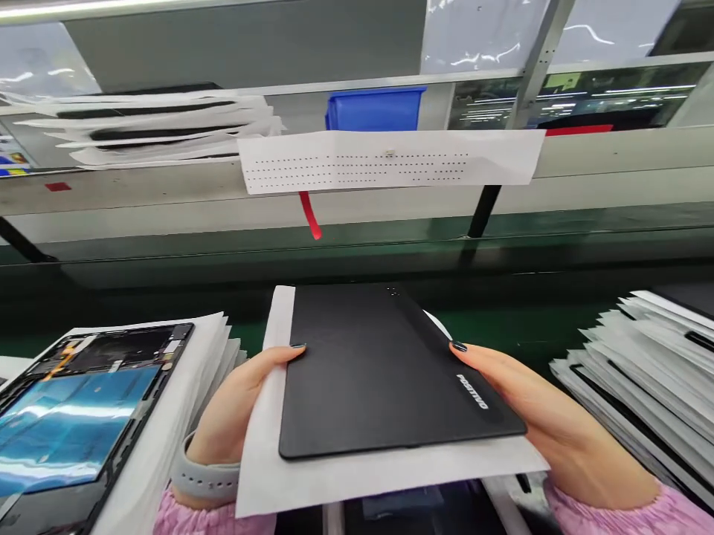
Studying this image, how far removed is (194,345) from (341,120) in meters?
0.643

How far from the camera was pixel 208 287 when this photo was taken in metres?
1.012

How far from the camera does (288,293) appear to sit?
31.0 cm

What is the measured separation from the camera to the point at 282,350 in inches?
7.36

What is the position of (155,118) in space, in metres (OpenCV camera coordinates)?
(-0.184, -0.179, 0.190)

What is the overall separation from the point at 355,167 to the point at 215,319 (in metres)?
0.310

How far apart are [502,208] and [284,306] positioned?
169.3cm

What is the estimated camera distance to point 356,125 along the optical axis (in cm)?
53.5

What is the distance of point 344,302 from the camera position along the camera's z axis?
0.291m

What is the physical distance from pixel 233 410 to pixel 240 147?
28.9cm

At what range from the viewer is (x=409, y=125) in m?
0.546

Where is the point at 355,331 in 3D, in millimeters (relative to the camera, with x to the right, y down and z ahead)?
(-3, 88, 239)

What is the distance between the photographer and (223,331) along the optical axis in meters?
0.303

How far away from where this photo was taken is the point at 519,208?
62.19 inches

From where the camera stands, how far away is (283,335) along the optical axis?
0.225 meters

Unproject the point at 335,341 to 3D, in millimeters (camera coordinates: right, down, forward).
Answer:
(-22, 95, 223)
